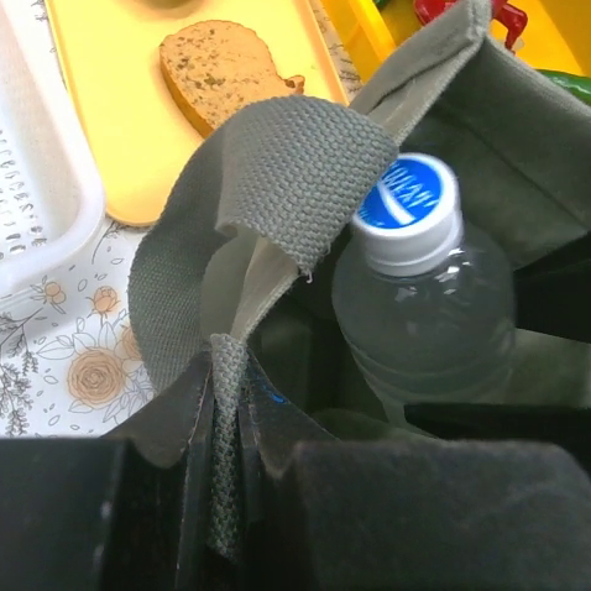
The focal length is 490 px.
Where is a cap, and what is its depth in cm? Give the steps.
Pixel: (407, 223)
Edge pixels: (369, 265), (453, 174)
Size in the image = sqrt((453 - 369)^2 + (265 - 174)^2) = 124 px
Real size ≈ 3.6 cm
Depth = focal length * real size / size in the image = 490 * 3.6 / 124 = 14.2 cm
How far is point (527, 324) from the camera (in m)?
0.202
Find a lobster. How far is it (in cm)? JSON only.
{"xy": [511, 21], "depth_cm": 36.7}
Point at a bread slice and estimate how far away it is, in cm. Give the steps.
Pixel: (218, 64)
Edge pixels: (171, 93), (268, 48)
Size in the image = sqrt((268 - 171)^2 + (93 - 48)^2) = 107 px
Real size ≈ 8.9 cm
Depth = focal length * real size / size in the image = 490 * 8.9 / 107 = 40.8 cm
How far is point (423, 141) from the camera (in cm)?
16.3
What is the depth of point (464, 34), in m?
0.124
